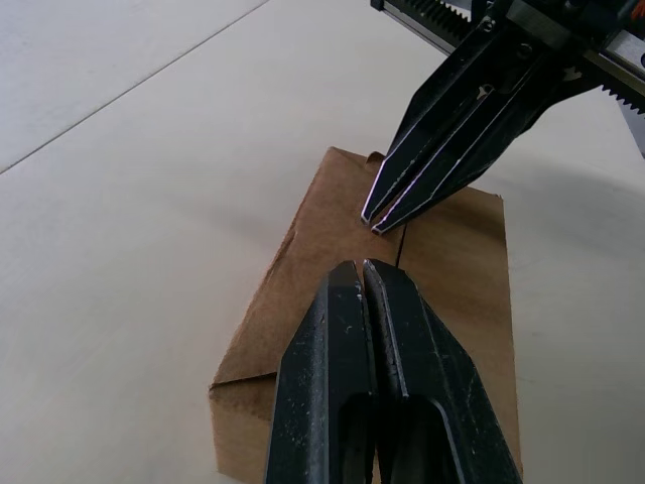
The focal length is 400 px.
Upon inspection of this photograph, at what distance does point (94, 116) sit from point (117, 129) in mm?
19

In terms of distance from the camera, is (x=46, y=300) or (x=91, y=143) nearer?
(x=46, y=300)

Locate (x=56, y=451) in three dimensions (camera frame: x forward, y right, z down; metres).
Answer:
(0.117, -0.079, 0.062)

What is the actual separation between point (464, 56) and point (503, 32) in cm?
1.3

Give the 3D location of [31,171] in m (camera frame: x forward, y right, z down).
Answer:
(0.194, -0.144, -0.034)

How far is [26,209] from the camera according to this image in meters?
0.179

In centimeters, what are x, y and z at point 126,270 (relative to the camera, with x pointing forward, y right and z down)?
(16.5, -8.2, 1.2)

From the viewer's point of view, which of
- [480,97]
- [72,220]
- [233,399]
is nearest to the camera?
[233,399]

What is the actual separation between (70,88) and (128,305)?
166mm

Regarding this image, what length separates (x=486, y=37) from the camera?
117 millimetres

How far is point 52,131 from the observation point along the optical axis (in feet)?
0.694

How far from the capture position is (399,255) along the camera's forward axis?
0.373 ft

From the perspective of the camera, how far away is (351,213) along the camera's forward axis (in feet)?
0.403

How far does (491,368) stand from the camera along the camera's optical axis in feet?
0.326

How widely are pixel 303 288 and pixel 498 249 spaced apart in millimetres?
64

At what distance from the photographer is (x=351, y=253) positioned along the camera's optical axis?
11.0 cm

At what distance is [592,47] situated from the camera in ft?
0.366

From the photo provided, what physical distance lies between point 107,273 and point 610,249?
0.842 feet

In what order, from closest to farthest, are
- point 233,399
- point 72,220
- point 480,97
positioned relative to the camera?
point 233,399
point 480,97
point 72,220

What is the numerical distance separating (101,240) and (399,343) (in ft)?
0.516

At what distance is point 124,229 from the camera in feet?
0.590

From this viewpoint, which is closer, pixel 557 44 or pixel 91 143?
pixel 557 44

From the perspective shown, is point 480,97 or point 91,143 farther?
point 91,143
